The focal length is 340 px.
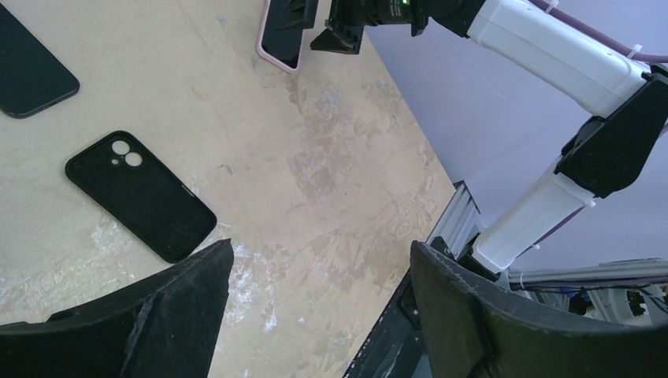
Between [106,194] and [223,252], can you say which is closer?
[223,252]

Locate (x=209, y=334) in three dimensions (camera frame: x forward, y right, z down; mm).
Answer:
(119, -46, 50)

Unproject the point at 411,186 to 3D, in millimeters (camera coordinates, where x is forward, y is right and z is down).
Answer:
(715, 152, -12)

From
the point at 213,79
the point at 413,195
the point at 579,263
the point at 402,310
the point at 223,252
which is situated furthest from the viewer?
the point at 579,263

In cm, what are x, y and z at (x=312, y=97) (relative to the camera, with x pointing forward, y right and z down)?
(58.7, -4.7, -16.4)

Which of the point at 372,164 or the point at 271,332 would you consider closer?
the point at 271,332

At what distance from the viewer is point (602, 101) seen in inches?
13.96

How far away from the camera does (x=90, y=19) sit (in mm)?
385

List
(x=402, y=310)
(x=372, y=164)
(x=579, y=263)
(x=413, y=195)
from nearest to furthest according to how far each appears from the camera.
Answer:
(x=402, y=310), (x=372, y=164), (x=413, y=195), (x=579, y=263)

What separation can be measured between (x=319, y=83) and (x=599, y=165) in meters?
0.433

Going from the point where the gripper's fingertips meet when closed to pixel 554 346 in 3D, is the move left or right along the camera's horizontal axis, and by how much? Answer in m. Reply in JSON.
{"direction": "right", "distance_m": 0.041}

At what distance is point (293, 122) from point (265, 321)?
0.986ft

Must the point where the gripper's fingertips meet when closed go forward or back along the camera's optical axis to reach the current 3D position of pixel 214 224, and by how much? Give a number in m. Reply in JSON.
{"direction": "forward", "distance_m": 0.264}

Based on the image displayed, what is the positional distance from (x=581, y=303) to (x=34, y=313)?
4.910 feet

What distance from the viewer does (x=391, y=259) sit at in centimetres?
61.5

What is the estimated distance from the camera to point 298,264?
48.4 cm

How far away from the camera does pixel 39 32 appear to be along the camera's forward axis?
1.149ft

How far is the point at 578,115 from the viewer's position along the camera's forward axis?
63.5 centimetres

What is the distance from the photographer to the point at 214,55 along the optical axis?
0.481 m

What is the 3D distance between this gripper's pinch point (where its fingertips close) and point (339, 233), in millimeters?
403

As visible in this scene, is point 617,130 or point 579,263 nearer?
point 617,130

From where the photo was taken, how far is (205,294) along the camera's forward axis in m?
0.115

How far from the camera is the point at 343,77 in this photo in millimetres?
657

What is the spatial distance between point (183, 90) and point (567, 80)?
18.00 inches

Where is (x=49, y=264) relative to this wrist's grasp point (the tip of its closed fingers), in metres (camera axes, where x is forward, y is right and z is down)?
(0.162, -0.261, 0.043)

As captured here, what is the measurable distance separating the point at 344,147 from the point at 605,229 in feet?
1.932
